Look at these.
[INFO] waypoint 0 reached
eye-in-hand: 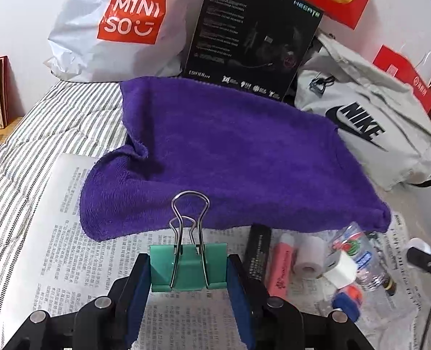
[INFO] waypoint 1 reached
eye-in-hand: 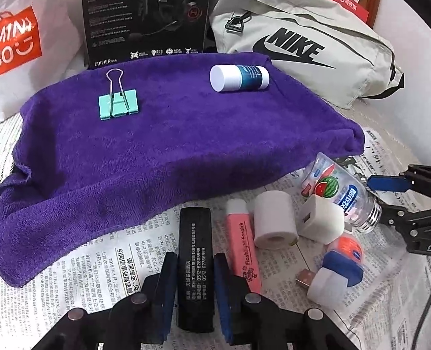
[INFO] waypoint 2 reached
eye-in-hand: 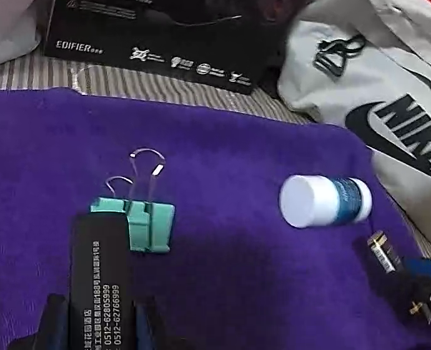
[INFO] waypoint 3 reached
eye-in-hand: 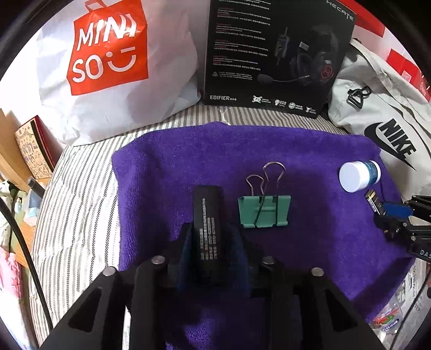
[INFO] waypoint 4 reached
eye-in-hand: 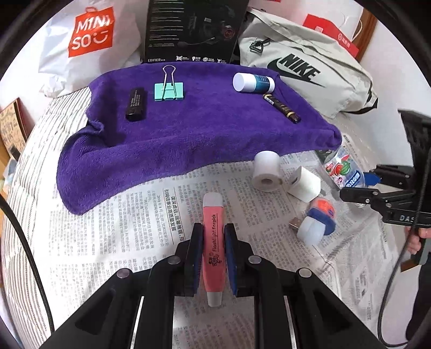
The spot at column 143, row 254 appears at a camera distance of 4.4 inches.
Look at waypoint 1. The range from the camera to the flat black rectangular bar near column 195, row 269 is 4.1 inches.
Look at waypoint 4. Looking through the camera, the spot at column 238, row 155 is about 6.4 inches away.
